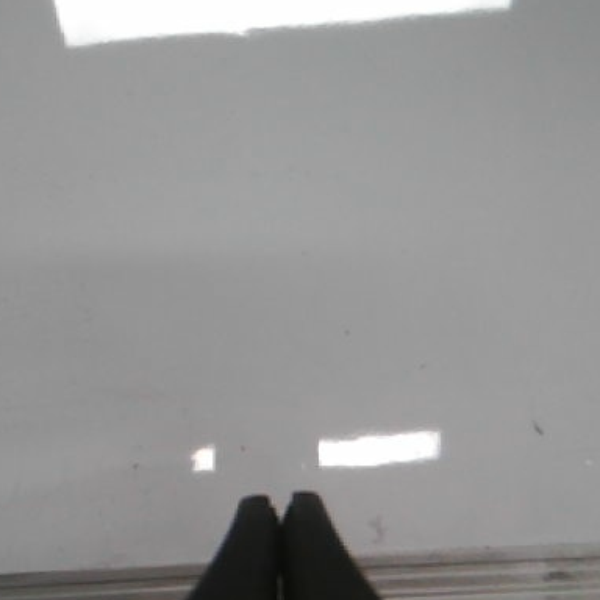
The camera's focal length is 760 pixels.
Question: In which direction and by how much should the end effector translate sideways to align with the rail at pixel [558, 583] (centimeters)? Count right as positive.
Answer: +5.7

Question: Determine the axial distance between the fingertips and the rail at pixel [558, 583]. (in centimeters)
Answer: 3.2

Question: Vertically, in the gripper's view, how far is the rail at pixel [558, 583] from the jaws' center line (centimeters)? Positive means up.
Answer: -3.2

